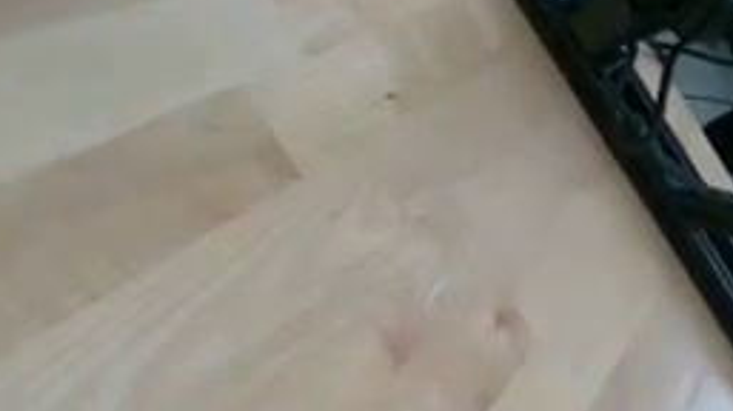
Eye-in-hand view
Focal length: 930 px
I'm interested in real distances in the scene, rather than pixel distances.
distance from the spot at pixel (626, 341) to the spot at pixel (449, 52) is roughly 20 centimetres
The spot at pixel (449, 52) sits 56 centimetres from the camera.
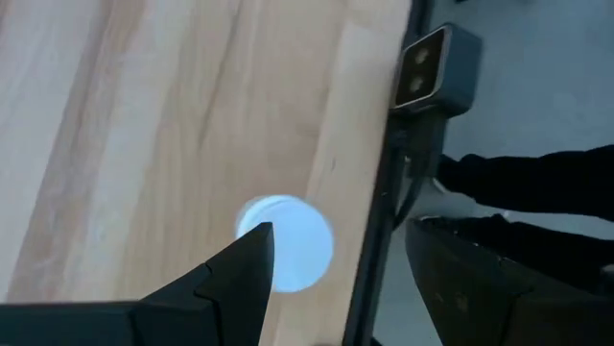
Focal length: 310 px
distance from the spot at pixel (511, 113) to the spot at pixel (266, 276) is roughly 162 centimetres
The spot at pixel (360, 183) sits 21 centimetres from the camera.
